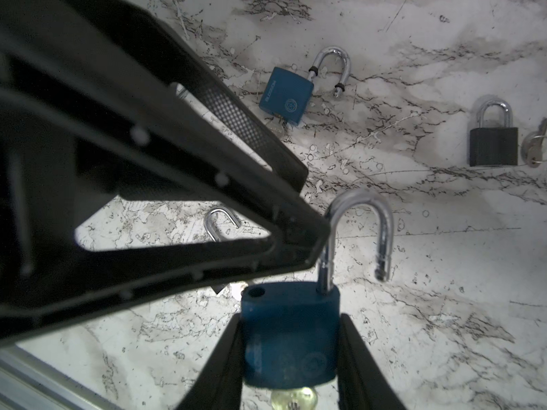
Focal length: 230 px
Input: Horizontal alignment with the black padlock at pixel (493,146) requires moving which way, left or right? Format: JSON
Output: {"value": "right"}
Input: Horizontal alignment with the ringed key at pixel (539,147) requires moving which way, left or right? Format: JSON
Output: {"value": "right"}
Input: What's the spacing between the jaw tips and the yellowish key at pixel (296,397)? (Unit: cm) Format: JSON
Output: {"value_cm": 2.2}
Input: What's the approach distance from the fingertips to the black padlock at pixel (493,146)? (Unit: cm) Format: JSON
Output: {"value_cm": 11.3}
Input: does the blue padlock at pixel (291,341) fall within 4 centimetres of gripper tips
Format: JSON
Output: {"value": true}
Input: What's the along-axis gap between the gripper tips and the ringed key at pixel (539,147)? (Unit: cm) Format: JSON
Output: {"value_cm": 11.6}
